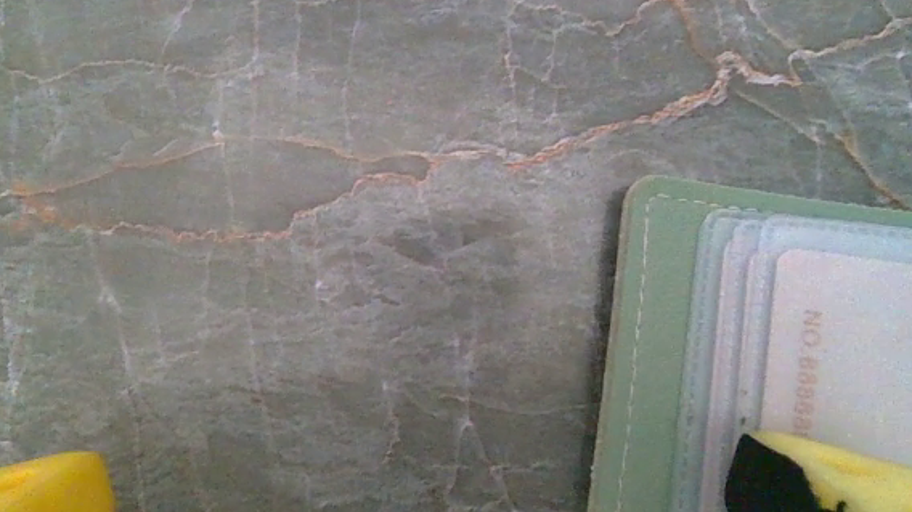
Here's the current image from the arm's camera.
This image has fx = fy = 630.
Aiming the tool tip at the pale card seen at (x=851, y=329) without moving forward requires 6.5 cm right and 1.8 cm up.
The depth at the pale card seen at (x=851, y=329) is 9.4 cm.
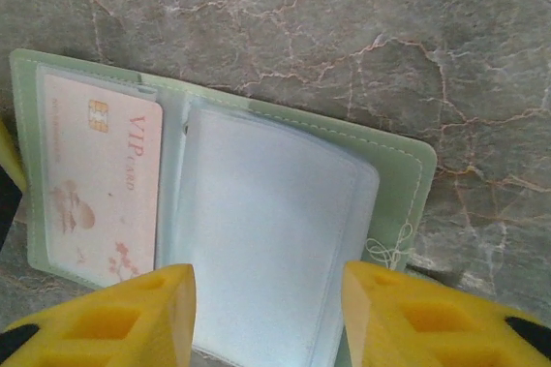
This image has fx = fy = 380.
Aiming the tool tip at the card holder seen at (x=405, y=197) without moving forward requires 4.2 cm right and 0.6 cm up.
The depth at the card holder seen at (x=405, y=197) is 11.3 cm.
